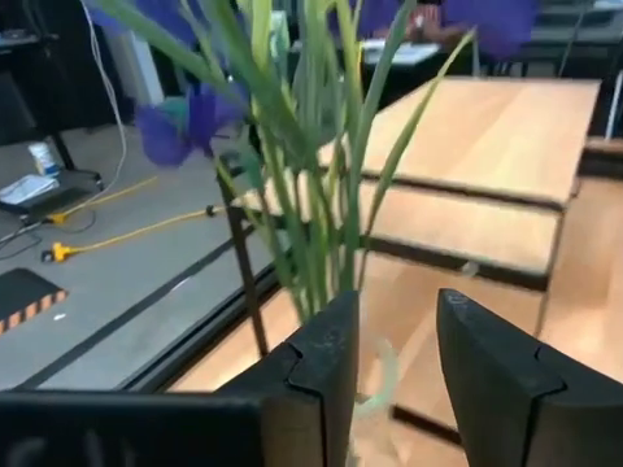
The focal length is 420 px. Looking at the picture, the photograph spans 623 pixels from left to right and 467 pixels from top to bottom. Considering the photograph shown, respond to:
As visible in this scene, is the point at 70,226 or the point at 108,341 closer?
the point at 108,341

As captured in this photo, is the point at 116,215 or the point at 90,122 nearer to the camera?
the point at 116,215

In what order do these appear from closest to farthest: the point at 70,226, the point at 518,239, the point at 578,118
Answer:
the point at 518,239, the point at 578,118, the point at 70,226

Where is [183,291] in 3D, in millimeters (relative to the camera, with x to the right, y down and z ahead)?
(-550, 251, 1875)

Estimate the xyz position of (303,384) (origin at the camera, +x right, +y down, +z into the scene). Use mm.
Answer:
(-1, 22, 60)

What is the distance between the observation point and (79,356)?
5.270 ft

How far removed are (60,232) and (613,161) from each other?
105.50 inches

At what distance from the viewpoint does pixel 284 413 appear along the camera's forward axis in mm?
42

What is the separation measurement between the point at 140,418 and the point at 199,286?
1924mm

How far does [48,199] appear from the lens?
110.72 inches

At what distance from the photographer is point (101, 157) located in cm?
358.3

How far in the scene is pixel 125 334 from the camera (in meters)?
1.680

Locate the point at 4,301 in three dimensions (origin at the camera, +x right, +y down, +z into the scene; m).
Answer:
(-1.358, 0.304, 1.973)

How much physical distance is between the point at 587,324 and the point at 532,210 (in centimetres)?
23.6

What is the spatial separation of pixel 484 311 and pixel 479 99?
0.420 meters

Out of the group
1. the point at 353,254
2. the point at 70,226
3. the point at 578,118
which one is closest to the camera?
the point at 353,254

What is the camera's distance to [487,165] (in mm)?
295

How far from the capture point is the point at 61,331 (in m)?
1.746

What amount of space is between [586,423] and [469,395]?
0.122 feet

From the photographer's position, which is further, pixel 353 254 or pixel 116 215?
pixel 116 215

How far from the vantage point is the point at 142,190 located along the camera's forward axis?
2.913 metres

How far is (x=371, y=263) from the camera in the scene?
0.457 m

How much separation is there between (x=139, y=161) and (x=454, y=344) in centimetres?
363.7
